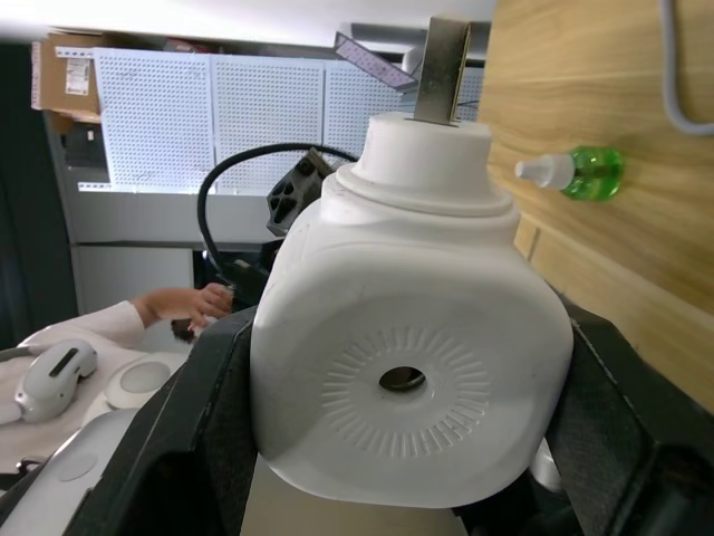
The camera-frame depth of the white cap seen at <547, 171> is 13.7 inches.
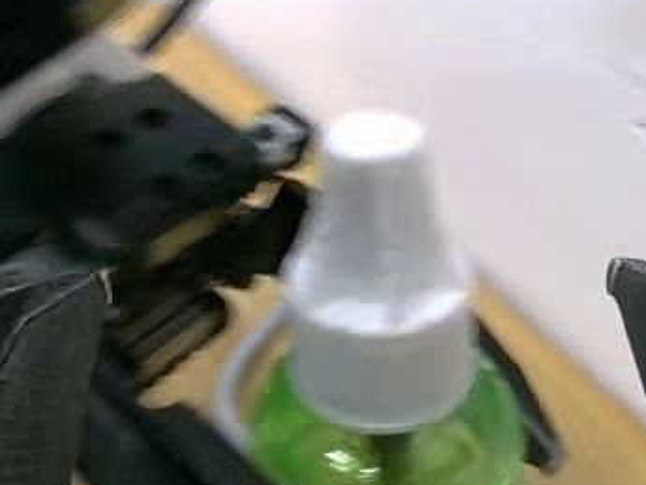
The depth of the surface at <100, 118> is 5.4 inches.
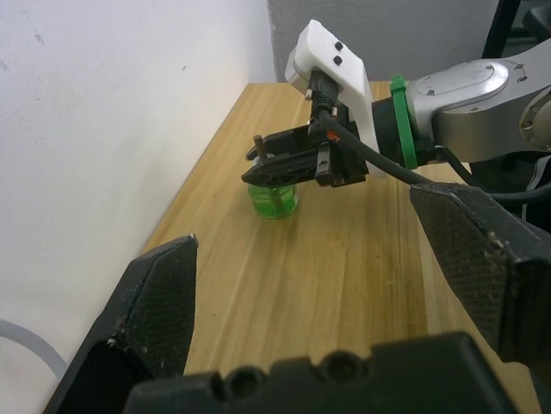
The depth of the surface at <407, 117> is 9.4 inches.
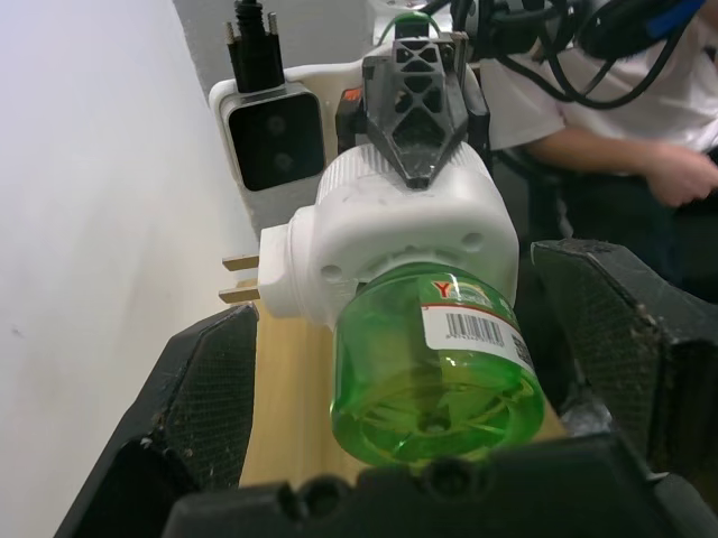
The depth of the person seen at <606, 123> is 32.9 inches.
